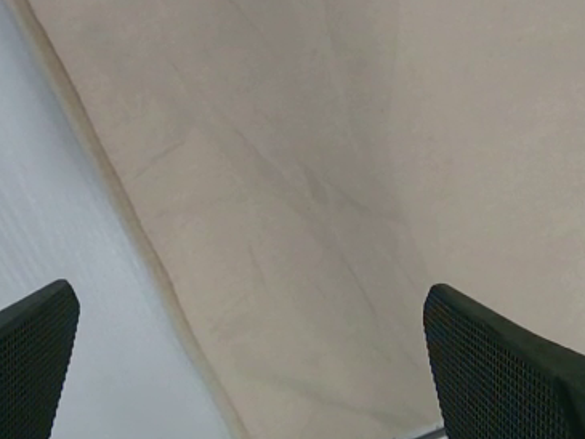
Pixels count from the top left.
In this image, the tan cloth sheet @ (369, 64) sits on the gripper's right.
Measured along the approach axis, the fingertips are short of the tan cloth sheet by 5.8 in.
